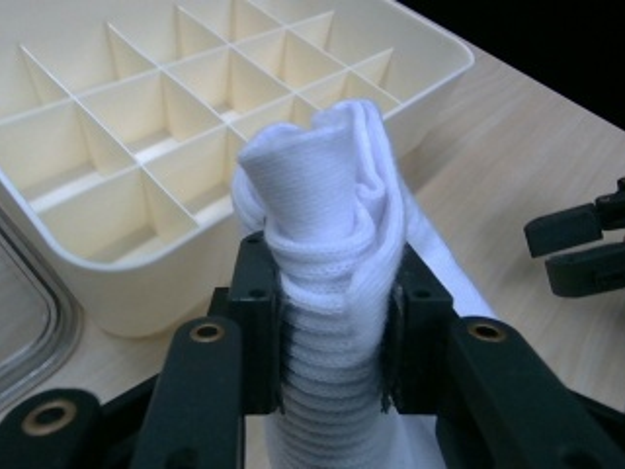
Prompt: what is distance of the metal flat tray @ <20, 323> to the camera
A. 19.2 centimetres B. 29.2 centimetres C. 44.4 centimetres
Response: A

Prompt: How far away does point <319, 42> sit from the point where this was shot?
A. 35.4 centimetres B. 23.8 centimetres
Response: A

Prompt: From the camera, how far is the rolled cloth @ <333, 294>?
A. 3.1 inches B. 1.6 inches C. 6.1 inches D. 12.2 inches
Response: A

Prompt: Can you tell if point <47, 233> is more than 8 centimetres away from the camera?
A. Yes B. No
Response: A

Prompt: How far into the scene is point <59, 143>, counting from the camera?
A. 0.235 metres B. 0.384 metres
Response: A

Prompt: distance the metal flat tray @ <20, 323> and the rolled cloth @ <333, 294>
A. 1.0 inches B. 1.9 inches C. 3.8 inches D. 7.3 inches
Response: D

